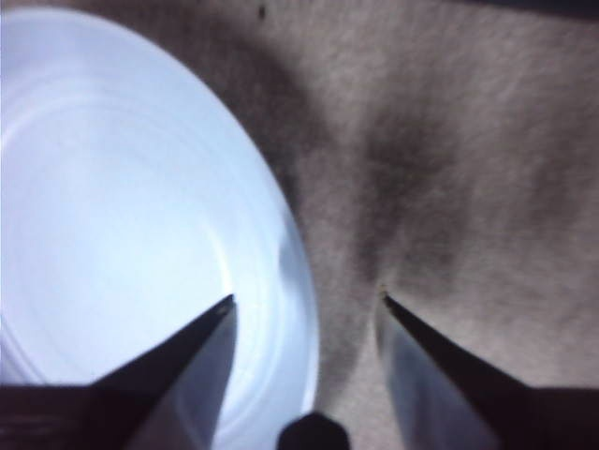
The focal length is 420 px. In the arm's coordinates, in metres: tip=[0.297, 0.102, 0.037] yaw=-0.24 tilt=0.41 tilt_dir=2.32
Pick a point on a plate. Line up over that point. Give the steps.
Plate: pixel (146, 211)
Spot straight below the gripper: (336, 296)
Offset right in the picture ≈ -0.078 m
Offset up in the picture ≈ 0.026 m
Picture right, in the arm's axes = (cos(yaw), sin(yaw)) = (cos(-0.24), sin(-0.24)) = (0.971, -0.238)
Picture up, in the arm's axes = (-sin(yaw), cos(yaw)) = (0.238, 0.971)
Move = offset right × picture right + offset up × picture up = -0.078 × (0.971, -0.238) + 0.026 × (0.238, 0.971) = (-0.070, 0.044) m
Target = tip + move = (0.297, 0.102) + (-0.070, 0.044) = (0.227, 0.146) m
Length of the move = √((-0.070)² + 0.044²) = 0.083 m
Lined up before moving (within 0.02 m)? 0.083 ≥ 0.02, so no
